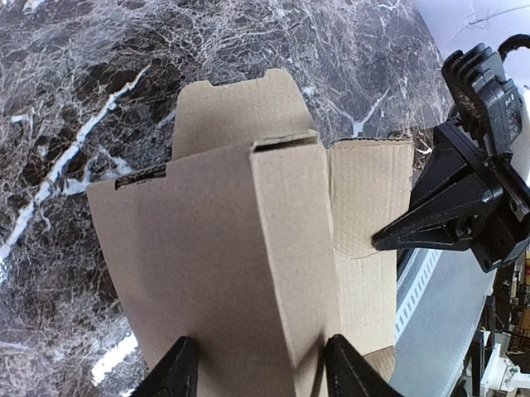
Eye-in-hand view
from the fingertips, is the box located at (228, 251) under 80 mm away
Yes
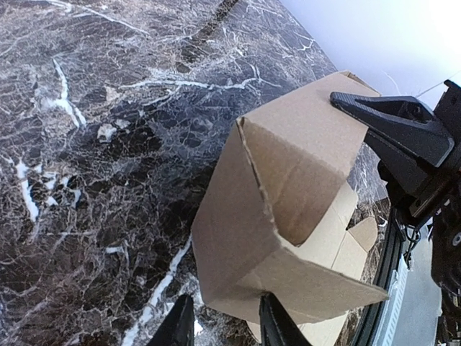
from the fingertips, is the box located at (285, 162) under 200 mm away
Yes
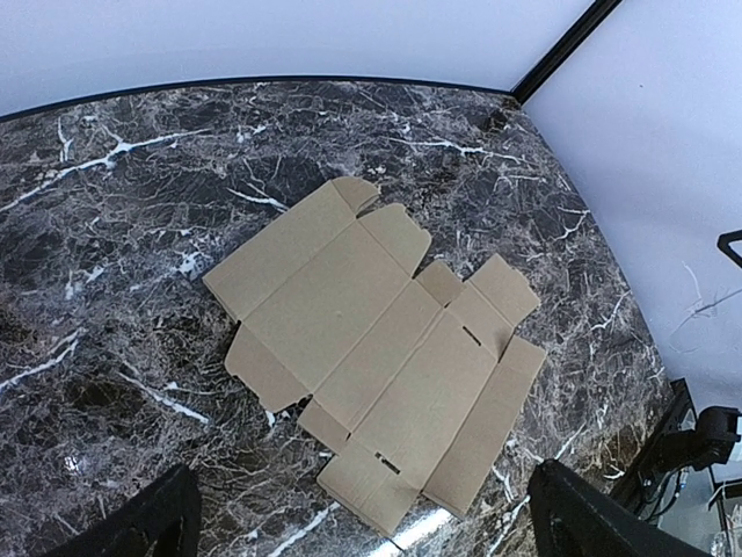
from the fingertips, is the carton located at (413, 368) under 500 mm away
Yes
